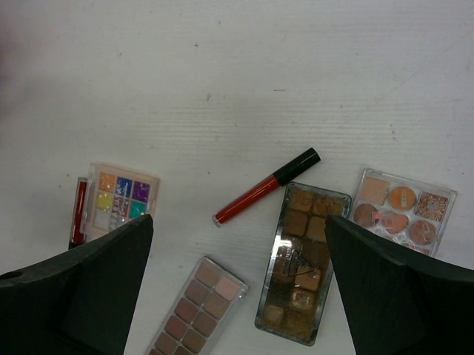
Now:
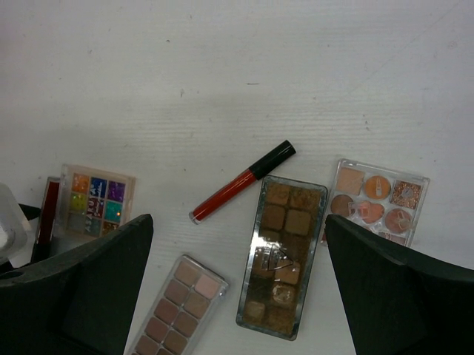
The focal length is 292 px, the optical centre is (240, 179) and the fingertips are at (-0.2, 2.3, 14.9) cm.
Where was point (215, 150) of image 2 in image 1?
[239, 155]
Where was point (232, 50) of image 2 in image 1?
[259, 56]
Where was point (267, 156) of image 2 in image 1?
[292, 163]
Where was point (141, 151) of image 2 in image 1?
[166, 153]
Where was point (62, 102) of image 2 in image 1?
[92, 103]
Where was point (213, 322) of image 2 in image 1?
[232, 324]
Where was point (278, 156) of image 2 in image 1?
[302, 163]
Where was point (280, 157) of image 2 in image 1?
[304, 165]
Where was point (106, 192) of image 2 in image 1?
[131, 192]
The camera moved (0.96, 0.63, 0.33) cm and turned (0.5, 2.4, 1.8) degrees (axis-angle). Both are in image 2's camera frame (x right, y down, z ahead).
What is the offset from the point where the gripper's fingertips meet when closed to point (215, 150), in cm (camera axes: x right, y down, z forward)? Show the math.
Match in image 1: (239, 155)
Lens distortion: small
Corrected for the turn = (239, 155) rotated by (-0.5, -2.4, -1.8) degrees = (226, 158)
Disparity in x = 226 - 215 = 11 px
Pixels from centre = 226 - 240 = -14 px
Depth = (focal length * move right - pixels from centre * move ahead) / disparity = (292 * 0.96 - (-14) * 0.33) / 11 = (280.32 - (-4.62)) / 11 = 284.94 / 11 = 25.9 cm
Right of the camera = (x - centre x) * depth / focal length = (215 - 240) * 25.9 / 292 = -2.2 cm
Down from the camera = (y - centre y) * depth / focal length = (150 - 179) * 25.9 / 292 = -2.6 cm
From the fingertips = (right, down, depth) - fingertips = (-2.2, -2.6, 25.9) - (-0.2, 2.3, 14.9) = (-2.0, -4.9, 11.0) cm
Between the fingers? no
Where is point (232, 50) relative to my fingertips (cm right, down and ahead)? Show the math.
Match in image 1: (259, 56)
Lens distortion: small
Corrected for the turn = (259, 56) rotated by (-0.5, -2.4, -1.8) degrees = (243, 59)
Disparity in x = 243 - 232 = 11 px
Pixels from centre = 243 - 240 = 3 px
Depth = (focal length * move right - pixels from centre * move ahead) / disparity = (292 * 0.96 - 3 * 0.33) / 11 = (280.32 - 0.99) / 11 = 279.33 / 11 = 25.4 cm
Right of the camera = (x - centre x) * depth / focal length = (232 - 240) * 25.4 / 292 = -0.7 cm
Down from the camera = (y - centre y) * depth / focal length = (50 - 179) * 25.4 / 292 = -11.2 cm
From the fingertips = (right, down, depth) - fingertips = (-0.7, -11.2, 25.4) - (-0.2, 2.3, 14.9) = (-0.5, -13.5, 10.5) cm
Between the fingers? no
